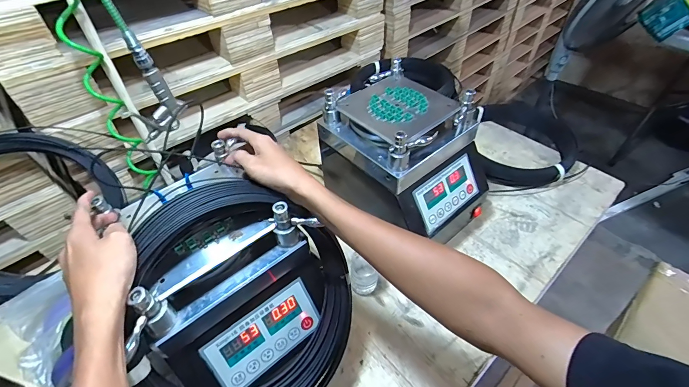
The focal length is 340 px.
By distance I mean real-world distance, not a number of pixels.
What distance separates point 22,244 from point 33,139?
320 mm

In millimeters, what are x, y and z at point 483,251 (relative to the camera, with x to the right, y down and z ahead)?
(287, 119, 705)

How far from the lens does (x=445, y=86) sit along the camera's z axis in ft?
3.296

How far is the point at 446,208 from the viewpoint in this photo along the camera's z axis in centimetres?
62.9

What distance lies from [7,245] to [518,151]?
1.286 m

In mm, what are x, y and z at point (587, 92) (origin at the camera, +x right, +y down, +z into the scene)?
(1659, -692, 2292)

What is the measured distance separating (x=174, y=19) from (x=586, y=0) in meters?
1.321

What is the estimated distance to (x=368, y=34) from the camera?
3.676ft

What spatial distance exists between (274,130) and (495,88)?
63.47 inches

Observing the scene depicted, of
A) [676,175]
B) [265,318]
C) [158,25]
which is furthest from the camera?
[676,175]

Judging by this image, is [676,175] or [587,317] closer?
[587,317]

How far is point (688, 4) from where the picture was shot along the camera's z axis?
0.988 meters

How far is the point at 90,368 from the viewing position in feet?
0.924

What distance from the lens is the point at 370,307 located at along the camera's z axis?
0.637 m

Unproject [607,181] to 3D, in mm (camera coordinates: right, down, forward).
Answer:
(627, -30, 808)

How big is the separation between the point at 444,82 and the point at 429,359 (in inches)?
30.02

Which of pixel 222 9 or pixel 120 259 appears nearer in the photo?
pixel 120 259

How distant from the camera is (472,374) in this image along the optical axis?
0.556 m

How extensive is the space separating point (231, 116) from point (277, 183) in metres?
0.594

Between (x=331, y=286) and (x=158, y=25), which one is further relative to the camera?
(x=158, y=25)

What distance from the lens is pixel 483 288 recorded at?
0.343 m

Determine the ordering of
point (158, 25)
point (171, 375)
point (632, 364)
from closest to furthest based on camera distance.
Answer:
point (632, 364) → point (171, 375) → point (158, 25)

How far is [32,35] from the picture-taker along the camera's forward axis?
60.7 centimetres
